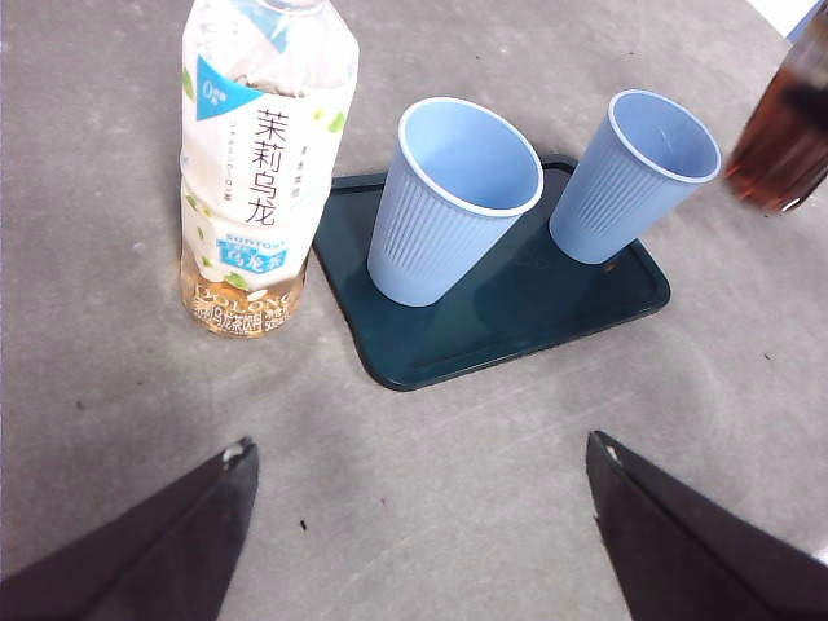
Measured sideways from the fingers, the position of the tray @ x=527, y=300 is 7.1 centimeters right.
The forward distance from the fingertips along the approach axis to the tray is 28.2 centimeters.
